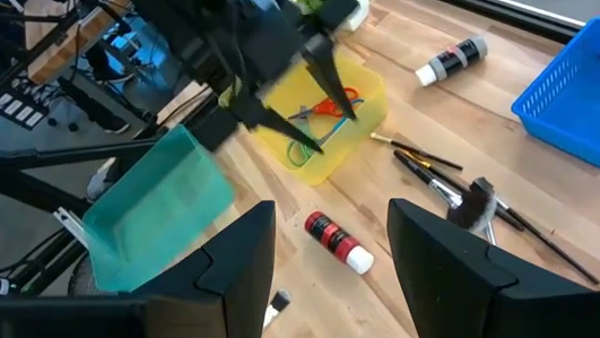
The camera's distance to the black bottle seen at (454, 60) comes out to 0.509 meters.
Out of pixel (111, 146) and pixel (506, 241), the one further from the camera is pixel (111, 146).
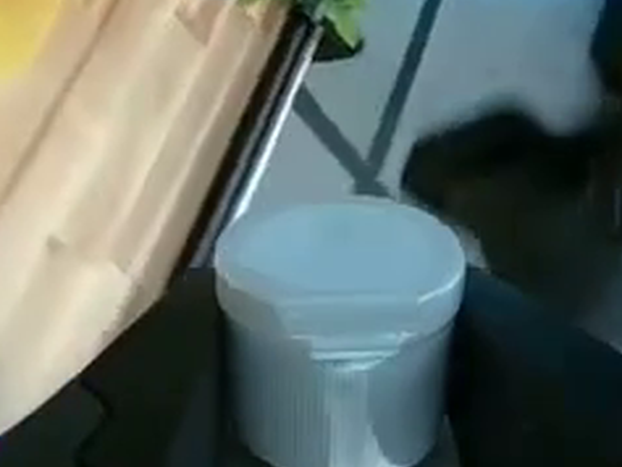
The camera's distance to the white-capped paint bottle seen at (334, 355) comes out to 0.090 meters.
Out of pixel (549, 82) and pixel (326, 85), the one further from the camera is pixel (549, 82).
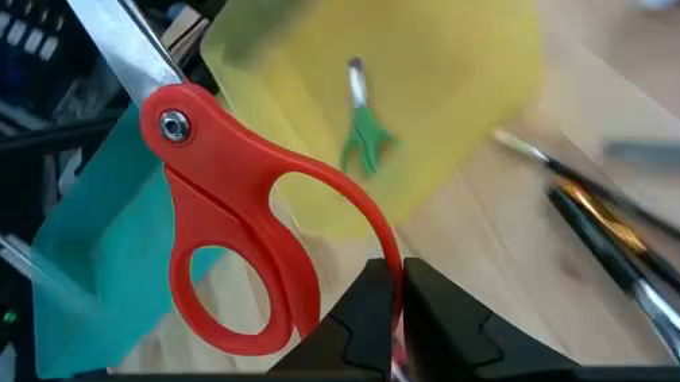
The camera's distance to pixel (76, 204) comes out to 0.522 meters.
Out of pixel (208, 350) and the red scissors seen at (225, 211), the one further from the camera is pixel (208, 350).
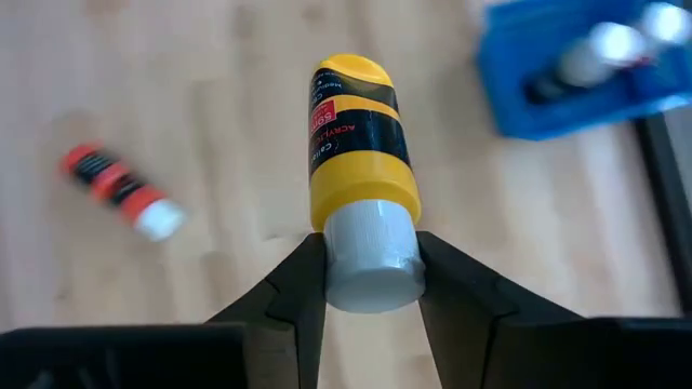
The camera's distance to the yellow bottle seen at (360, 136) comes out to 0.109 meters.
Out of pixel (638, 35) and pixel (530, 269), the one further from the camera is pixel (530, 269).
